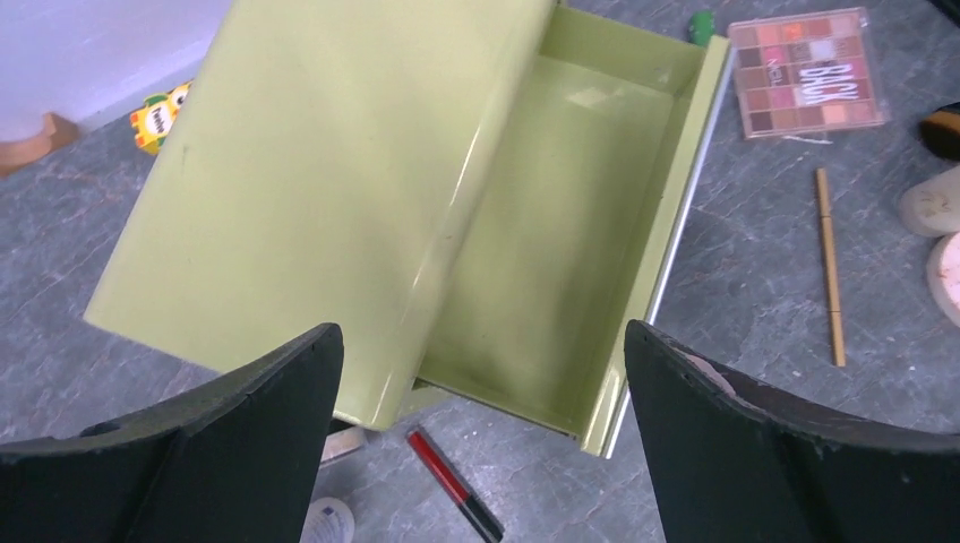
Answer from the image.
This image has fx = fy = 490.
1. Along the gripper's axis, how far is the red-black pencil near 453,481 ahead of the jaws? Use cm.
3.1 cm
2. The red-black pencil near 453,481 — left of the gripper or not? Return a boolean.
true
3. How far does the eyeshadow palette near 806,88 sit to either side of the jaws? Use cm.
right 25.8 cm
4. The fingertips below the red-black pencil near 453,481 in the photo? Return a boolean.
false
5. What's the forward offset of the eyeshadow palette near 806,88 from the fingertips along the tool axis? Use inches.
10.9 in
